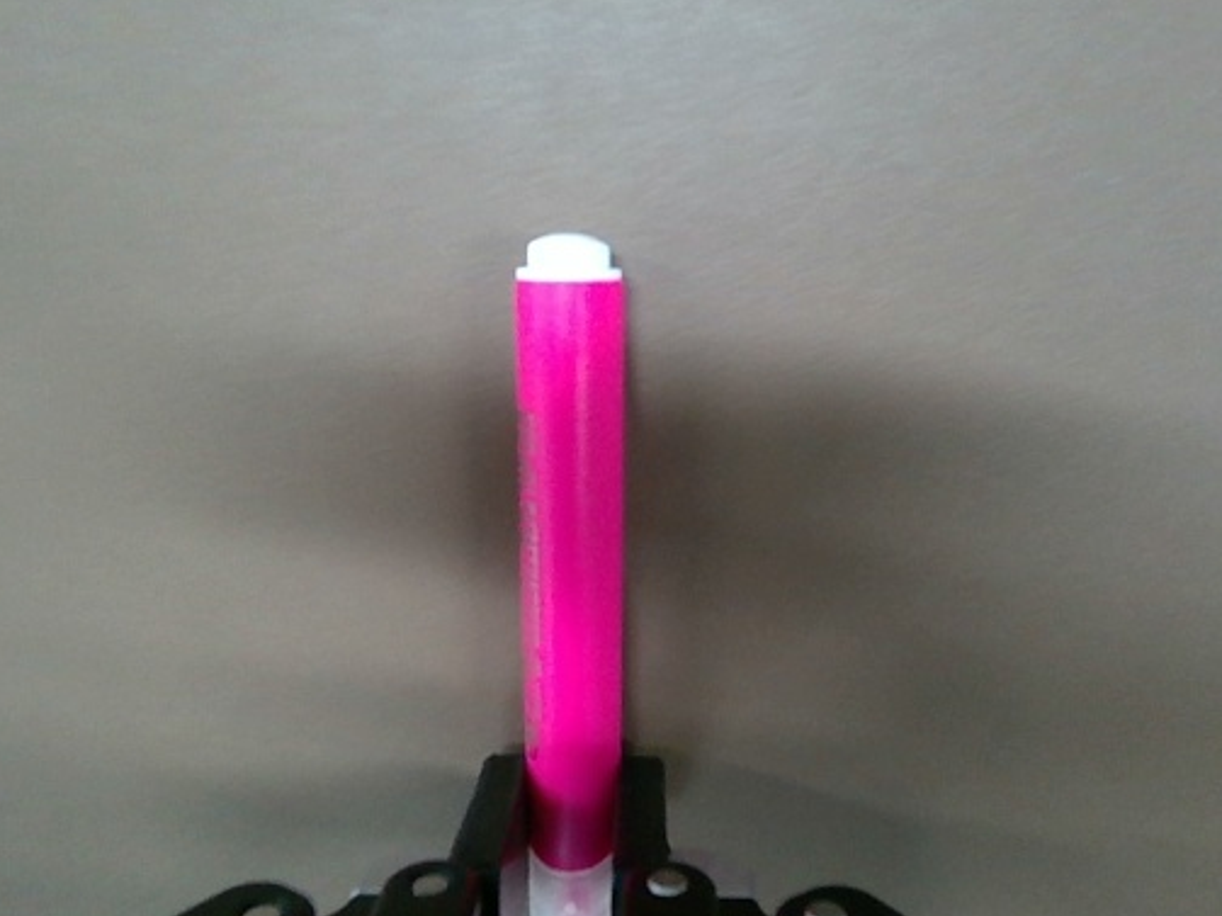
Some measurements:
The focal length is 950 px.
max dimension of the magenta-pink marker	10cm
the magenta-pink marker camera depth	12cm
